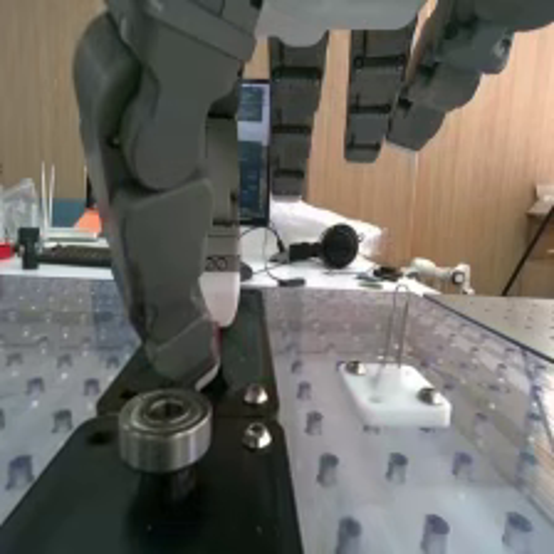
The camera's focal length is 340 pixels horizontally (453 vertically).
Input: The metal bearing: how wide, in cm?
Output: 2.2
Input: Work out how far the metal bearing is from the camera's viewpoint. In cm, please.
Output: 8.1
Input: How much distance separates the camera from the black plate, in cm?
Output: 8.5
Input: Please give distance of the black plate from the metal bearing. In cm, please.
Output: 2.5
